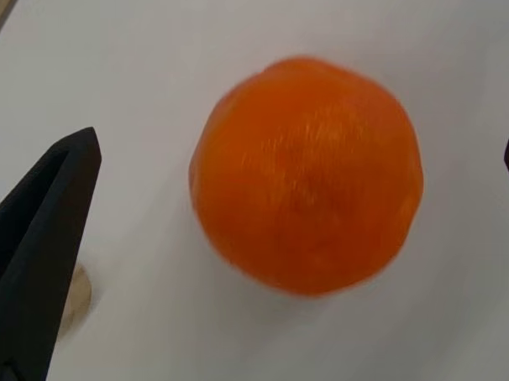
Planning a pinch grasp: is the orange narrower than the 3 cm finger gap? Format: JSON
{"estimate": false}
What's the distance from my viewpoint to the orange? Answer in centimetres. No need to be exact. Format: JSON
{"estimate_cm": 14}
